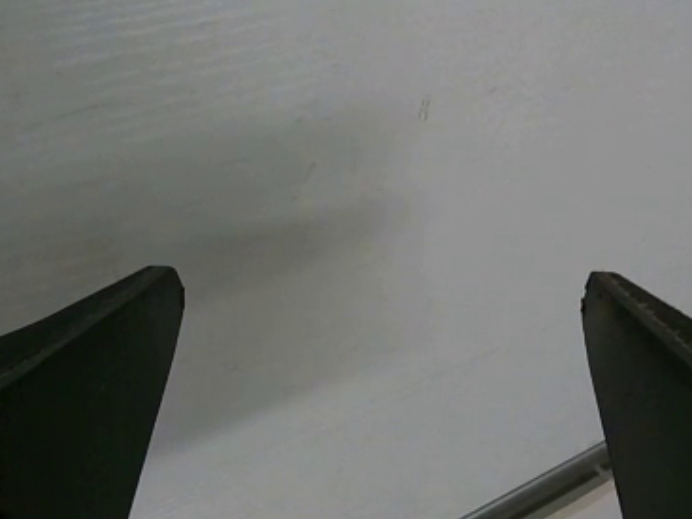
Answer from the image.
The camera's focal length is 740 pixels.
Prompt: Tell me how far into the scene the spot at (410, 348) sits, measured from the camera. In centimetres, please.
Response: 26.9 cm

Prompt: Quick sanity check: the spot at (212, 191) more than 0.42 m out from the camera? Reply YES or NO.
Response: NO

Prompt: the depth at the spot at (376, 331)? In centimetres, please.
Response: 25.7 cm

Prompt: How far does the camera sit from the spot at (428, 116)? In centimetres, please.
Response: 22.2 cm

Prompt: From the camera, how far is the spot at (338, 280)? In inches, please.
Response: 9.4 in

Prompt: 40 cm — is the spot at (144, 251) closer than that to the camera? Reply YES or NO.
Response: YES

